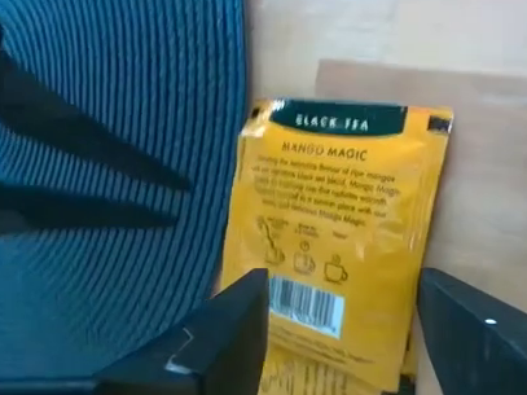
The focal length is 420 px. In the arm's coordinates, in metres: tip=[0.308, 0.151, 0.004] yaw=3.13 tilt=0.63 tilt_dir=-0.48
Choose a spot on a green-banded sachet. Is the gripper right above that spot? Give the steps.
Green-banded sachet: at (334, 209)
Spot straight below the gripper: (362, 286)
Gap right in the image ≈ -0.008 m
Gap up in the image ≈ 0.020 m
Image right, in the arm's axes = (cos(yaw), sin(yaw)) = (cos(3.13), sin(3.13)) = (-1.000, 0.012)
Image up, in the arm's axes = (-sin(yaw), cos(yaw)) = (-0.012, -1.000)
Move = gap right * image right + gap up * image up = -0.008 * (-1.000, 0.012) + 0.020 * (-0.012, -1.000) = (0.008, -0.020) m
Goal = tip + move = (0.308, 0.151) + (0.008, -0.020) = (0.316, 0.131) m
Length of the move = sqrt(0.008^2 + (-0.020)^2) = 0.022 m
Lined up (within 0.02 m)? 0.022 >= 0.02, so no
